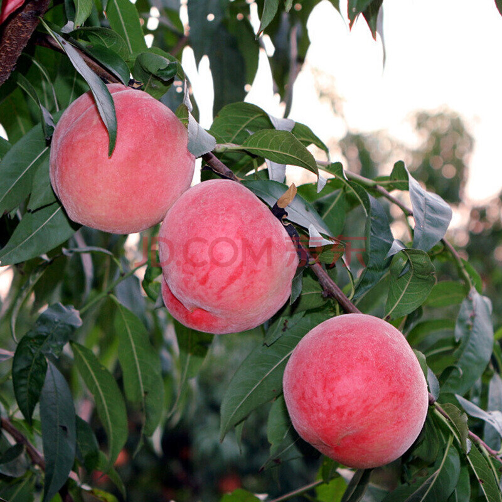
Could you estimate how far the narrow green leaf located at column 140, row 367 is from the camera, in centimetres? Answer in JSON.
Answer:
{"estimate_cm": 53.5}
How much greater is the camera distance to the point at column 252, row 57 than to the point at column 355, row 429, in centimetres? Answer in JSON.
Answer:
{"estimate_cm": 25.5}
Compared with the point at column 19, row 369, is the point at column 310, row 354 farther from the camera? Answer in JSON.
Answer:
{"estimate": false}
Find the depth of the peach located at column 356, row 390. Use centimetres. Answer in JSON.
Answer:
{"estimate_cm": 36.4}
